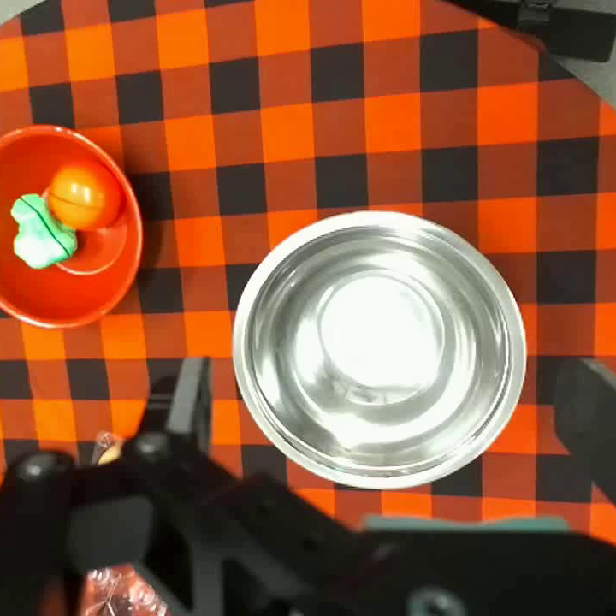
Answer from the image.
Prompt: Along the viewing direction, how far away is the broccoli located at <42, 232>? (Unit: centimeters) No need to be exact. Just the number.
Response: 51

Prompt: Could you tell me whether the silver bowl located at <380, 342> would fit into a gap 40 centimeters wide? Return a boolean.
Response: True

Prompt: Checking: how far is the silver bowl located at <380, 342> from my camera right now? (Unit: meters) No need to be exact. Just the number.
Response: 0.50

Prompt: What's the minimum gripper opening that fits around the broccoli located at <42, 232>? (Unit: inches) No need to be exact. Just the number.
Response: 2

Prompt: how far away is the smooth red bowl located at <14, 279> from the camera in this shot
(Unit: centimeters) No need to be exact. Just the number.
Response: 53

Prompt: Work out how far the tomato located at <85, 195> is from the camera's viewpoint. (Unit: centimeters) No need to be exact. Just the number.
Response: 50

